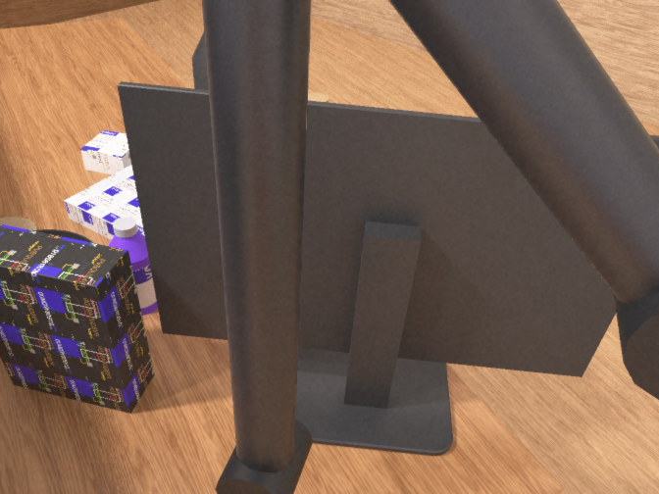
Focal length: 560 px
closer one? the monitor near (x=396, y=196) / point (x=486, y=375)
The monitor near (x=396, y=196).
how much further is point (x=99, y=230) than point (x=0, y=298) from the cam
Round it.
Roughly 35 centimetres.
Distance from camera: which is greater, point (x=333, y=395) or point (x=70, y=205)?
Point (x=70, y=205).
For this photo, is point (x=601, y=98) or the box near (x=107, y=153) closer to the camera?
Point (x=601, y=98).
